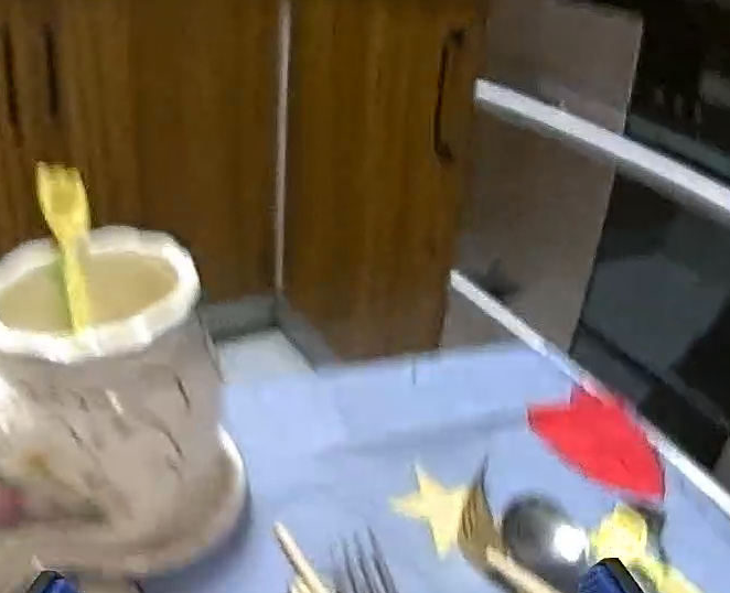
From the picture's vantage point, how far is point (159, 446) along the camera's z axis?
0.704 feet

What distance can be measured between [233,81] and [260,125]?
0.314 feet

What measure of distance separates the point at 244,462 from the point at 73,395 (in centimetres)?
10.8

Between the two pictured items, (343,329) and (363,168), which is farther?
(343,329)

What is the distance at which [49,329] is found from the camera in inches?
9.40

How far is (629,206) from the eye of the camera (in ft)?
1.84

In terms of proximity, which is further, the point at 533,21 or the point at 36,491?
the point at 533,21

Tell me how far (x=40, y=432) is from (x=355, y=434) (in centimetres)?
17.0

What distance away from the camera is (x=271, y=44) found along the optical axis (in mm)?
1059

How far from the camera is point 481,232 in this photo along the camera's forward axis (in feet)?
2.44

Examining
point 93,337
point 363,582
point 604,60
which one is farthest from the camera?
point 604,60

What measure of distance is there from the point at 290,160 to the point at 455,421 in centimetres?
86.4

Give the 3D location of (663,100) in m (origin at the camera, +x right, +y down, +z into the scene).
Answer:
(0.243, -0.166, 0.505)

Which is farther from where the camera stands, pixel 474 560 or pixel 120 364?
pixel 474 560

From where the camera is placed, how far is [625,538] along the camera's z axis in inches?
10.99

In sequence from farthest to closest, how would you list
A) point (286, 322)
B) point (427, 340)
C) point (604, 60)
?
point (286, 322) > point (427, 340) > point (604, 60)

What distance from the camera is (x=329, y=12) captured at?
0.93m

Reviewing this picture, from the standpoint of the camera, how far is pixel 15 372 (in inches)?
7.58

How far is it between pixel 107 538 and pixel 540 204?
536mm

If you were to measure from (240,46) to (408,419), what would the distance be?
861mm

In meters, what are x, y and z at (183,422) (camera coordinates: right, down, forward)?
(-0.061, 0.042, 0.221)

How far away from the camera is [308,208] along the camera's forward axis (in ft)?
3.65

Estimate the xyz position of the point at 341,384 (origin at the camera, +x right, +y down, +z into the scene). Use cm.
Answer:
(-1.3, 4.8, 37.0)
